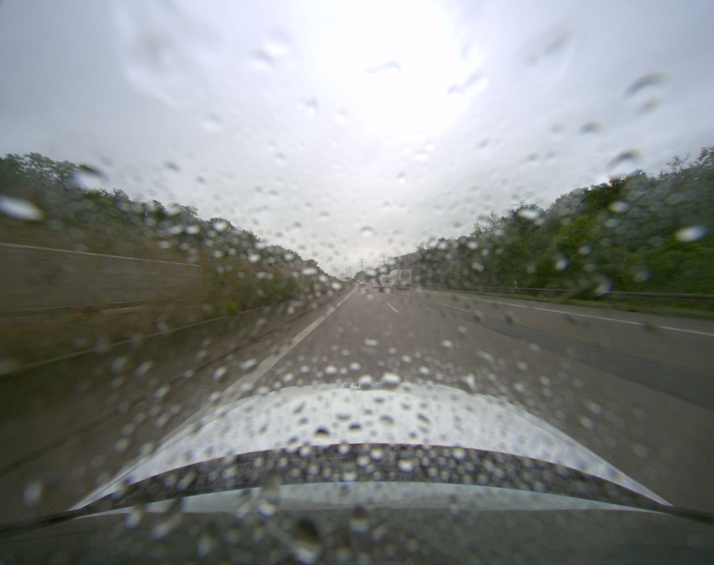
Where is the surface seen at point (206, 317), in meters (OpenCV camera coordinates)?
(-3.59, 0.83, 6.15)

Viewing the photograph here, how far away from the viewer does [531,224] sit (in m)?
76.5

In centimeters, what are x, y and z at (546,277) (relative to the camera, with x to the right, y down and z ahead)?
(1664, -29, 2415)

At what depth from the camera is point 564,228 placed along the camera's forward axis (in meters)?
22.9

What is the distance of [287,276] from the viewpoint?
13.0 meters

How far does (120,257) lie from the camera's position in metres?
4.31

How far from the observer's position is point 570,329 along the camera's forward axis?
8049mm

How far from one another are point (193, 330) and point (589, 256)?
2512 cm

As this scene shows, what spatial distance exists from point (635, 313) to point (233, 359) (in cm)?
1506

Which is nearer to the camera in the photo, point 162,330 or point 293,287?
point 162,330

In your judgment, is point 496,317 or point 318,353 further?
point 496,317

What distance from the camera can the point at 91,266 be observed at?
388cm

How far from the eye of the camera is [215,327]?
5.67 meters

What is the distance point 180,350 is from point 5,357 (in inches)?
75.7

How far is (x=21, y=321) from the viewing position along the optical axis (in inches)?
133

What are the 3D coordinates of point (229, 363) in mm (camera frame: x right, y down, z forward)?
(-2601, 1593, 5231)

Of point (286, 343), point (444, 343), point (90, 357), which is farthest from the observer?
point (286, 343)

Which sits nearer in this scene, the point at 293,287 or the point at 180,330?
the point at 180,330

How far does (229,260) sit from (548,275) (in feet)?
88.9

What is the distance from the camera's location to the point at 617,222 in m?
34.7

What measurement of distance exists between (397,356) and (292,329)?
4654 millimetres

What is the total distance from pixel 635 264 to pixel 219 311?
20.6 meters

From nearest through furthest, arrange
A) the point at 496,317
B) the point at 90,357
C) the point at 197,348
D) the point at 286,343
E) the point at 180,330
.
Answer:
the point at 90,357, the point at 180,330, the point at 197,348, the point at 286,343, the point at 496,317
